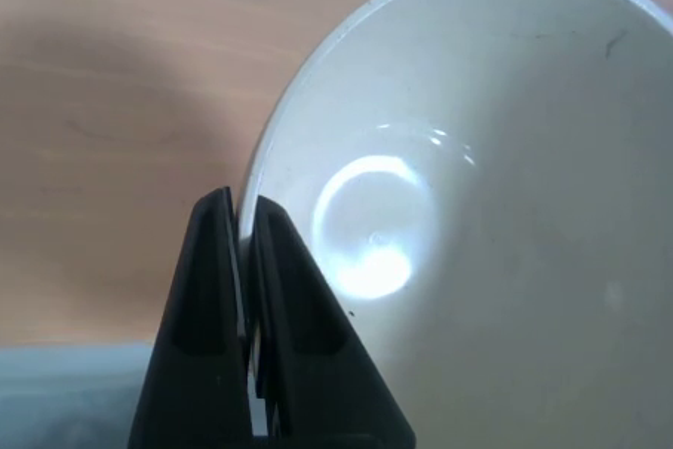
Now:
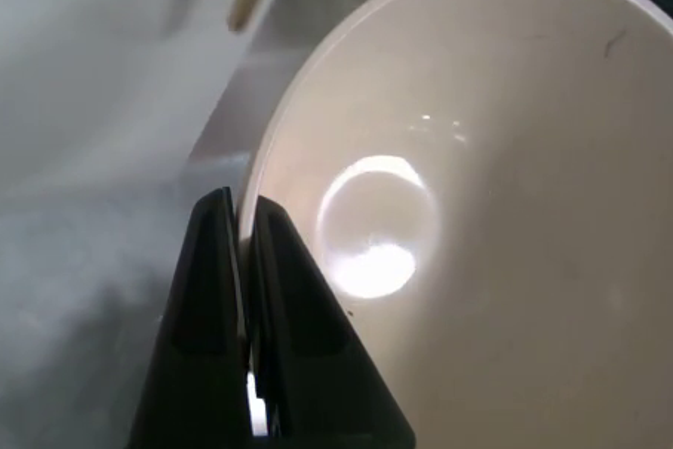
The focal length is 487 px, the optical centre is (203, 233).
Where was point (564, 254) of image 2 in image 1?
out of view
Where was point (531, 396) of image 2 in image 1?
out of view
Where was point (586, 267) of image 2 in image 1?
out of view
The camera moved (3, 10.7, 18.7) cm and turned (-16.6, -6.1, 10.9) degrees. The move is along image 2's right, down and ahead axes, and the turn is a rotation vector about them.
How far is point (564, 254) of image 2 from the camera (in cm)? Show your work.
In image 1: out of view, so can't triangulate
Estimated depth ≈ 15.6 cm
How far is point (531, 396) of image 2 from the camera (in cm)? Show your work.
In image 1: out of view, so can't triangulate
Estimated depth ≈ 14.9 cm
